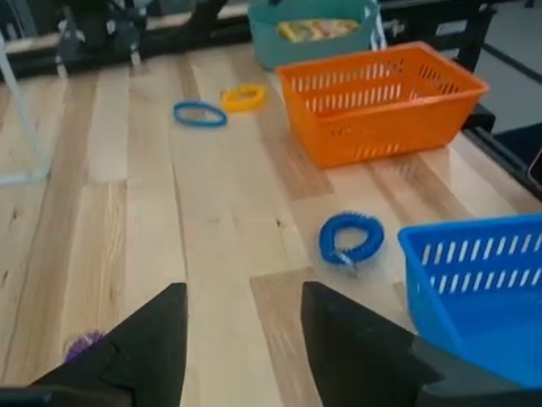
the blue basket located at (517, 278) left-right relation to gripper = right
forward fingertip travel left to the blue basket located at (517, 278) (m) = 0.130
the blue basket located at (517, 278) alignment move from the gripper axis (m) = right 0.174, down 0.061
